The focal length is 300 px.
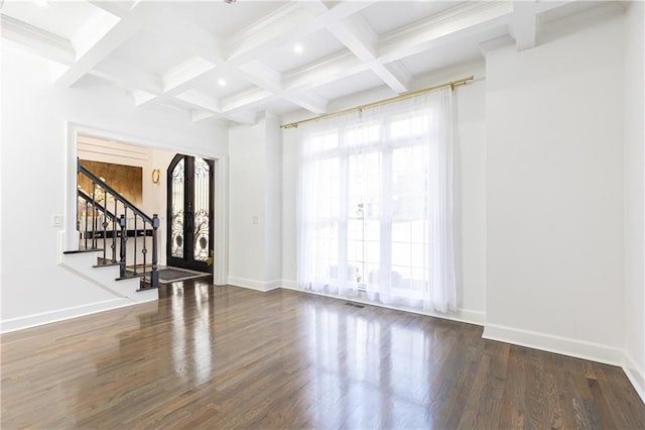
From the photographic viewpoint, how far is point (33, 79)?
352 centimetres

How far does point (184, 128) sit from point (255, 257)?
2.47 metres

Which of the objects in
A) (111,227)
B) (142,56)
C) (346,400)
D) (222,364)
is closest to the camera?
(346,400)

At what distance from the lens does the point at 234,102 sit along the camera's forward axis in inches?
180

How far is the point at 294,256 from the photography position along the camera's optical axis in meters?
5.21

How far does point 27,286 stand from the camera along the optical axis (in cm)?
343

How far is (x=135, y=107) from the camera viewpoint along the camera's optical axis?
4.43 meters

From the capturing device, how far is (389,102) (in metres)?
4.11

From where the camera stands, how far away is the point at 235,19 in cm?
281

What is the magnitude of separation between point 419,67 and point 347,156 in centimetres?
149

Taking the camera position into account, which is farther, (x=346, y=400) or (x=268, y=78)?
(x=268, y=78)

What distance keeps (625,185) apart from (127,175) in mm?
8847

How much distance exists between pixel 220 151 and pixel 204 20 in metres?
2.95

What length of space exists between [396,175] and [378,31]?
1.69 m

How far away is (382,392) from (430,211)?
86.7 inches

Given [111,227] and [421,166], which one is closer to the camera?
[421,166]

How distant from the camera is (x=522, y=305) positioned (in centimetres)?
293

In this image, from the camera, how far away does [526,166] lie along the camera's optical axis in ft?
9.59

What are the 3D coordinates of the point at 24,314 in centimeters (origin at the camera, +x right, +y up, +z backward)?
(-334, -111, -339)

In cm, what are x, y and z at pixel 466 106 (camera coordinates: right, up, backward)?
(170, 128, -357)

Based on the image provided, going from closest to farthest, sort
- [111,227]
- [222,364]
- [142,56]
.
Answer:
[222,364], [142,56], [111,227]

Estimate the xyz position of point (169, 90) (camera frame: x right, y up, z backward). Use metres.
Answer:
(-1.96, 1.60, -3.88)

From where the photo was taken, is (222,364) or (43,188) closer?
(222,364)
